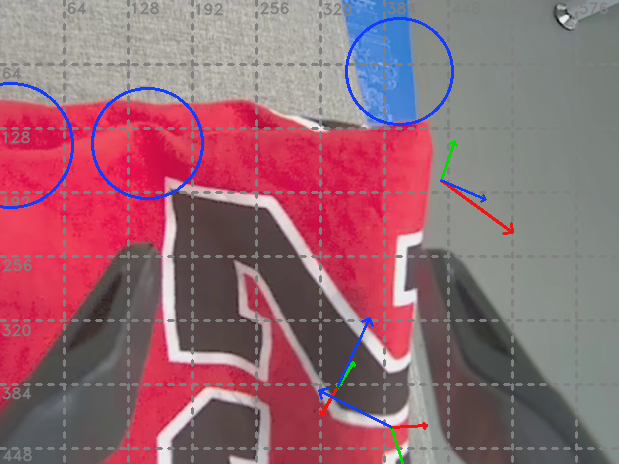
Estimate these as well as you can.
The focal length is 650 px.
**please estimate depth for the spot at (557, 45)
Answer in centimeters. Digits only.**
107.1

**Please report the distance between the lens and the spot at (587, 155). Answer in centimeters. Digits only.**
103.9

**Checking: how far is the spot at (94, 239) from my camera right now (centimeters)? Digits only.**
16.9

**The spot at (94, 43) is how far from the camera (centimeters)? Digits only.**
21.3

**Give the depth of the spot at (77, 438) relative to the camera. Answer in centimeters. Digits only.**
7.5

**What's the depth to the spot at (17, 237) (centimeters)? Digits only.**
15.9

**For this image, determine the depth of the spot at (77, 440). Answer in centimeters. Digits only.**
7.5

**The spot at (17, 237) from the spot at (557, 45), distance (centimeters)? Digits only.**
107.0

